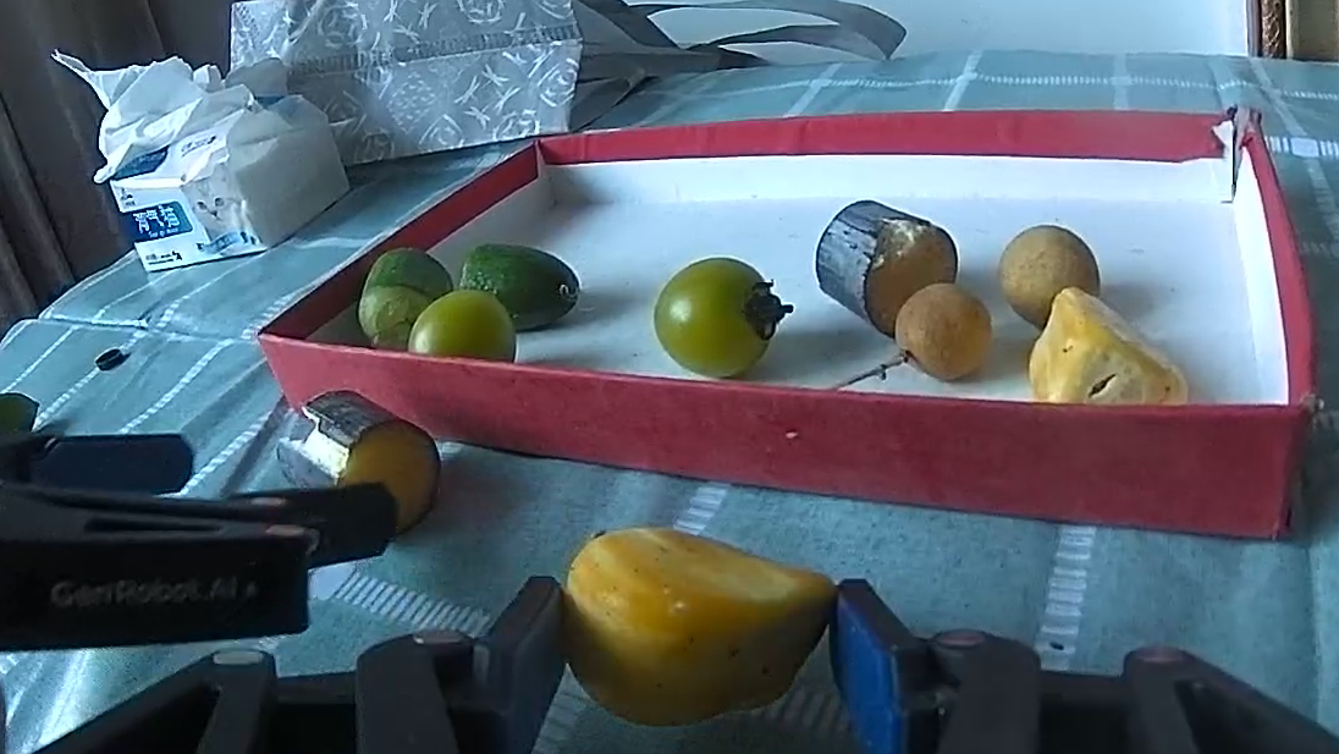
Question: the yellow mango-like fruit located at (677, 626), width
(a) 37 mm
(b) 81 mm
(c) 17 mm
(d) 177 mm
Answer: (a) 37 mm

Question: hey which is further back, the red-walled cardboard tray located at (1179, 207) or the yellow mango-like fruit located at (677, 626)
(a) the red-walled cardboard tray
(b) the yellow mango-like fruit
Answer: (a) the red-walled cardboard tray

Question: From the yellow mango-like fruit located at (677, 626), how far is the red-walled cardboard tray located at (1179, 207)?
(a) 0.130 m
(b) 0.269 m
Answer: (b) 0.269 m

